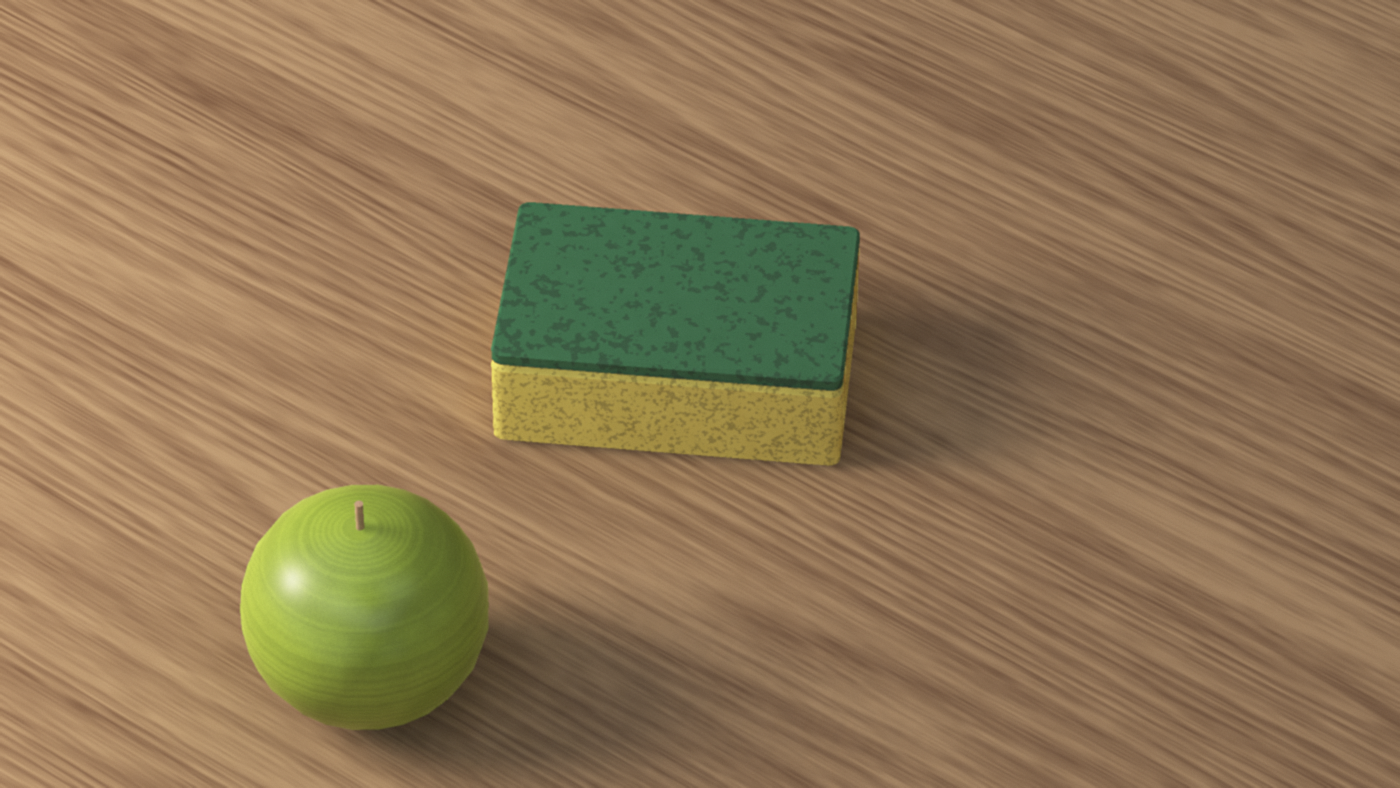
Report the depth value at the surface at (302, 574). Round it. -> 139 centimetres
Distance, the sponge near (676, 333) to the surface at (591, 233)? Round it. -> 5 centimetres
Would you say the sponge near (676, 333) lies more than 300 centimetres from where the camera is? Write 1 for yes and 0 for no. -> 0
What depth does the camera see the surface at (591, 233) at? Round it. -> 153 centimetres
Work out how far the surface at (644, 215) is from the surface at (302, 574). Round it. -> 21 centimetres
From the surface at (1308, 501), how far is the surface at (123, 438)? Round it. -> 38 centimetres
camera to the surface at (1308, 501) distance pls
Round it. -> 151 centimetres
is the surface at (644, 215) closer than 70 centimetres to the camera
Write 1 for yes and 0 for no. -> 0
